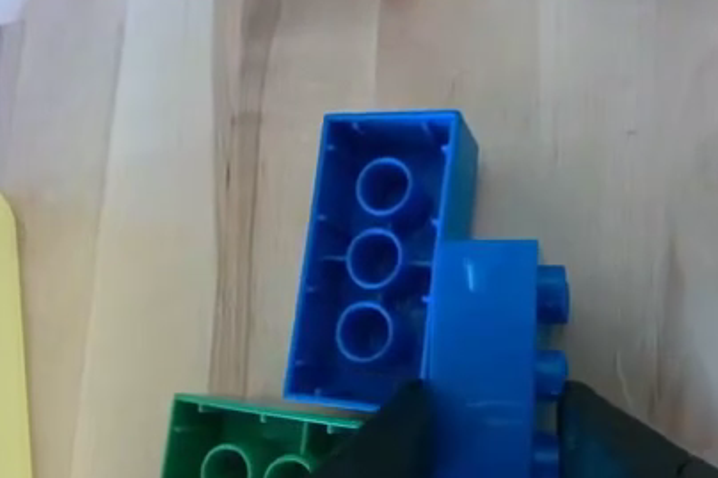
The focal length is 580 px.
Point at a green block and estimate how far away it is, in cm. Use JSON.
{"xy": [246, 448], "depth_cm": 12.3}
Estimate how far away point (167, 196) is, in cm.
16.6
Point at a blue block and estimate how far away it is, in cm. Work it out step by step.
Pixel: (395, 182)
Endpoints: (362, 409), (406, 112)
Apparent size = √((406 - 362)² + (409 - 112)²) = 300 px
Physical size ≈ 6.2 cm
Depth = focal length · physical size / apparent size = 580 · 6.2 / 300 = 12.0 cm
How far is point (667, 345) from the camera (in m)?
0.122
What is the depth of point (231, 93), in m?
0.165
